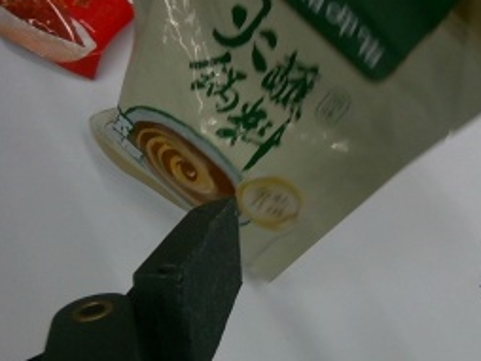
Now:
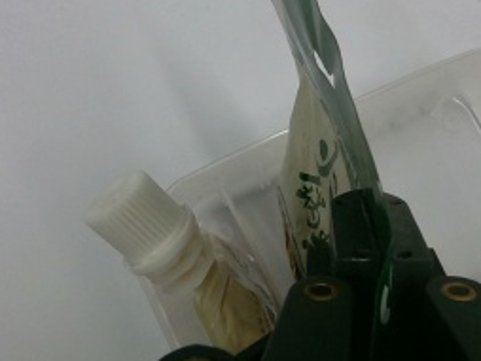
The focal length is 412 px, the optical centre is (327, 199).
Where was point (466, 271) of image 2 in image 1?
out of view
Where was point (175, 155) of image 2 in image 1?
out of view
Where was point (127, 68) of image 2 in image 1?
out of view
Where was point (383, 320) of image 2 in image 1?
moved
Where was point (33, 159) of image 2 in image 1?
out of view
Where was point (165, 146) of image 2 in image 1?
out of view
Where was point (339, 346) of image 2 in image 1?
on the gripper
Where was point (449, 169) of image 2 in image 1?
out of view
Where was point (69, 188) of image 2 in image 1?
out of view
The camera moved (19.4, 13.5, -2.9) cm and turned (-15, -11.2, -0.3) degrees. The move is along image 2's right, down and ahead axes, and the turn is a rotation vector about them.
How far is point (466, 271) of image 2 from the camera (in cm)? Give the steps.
Match in image 1: out of view, so can't triangulate
Depth by eye: about 27.1 cm
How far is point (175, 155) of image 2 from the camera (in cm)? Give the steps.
Match in image 1: out of view, so can't triangulate
Depth by eye: about 25.6 cm
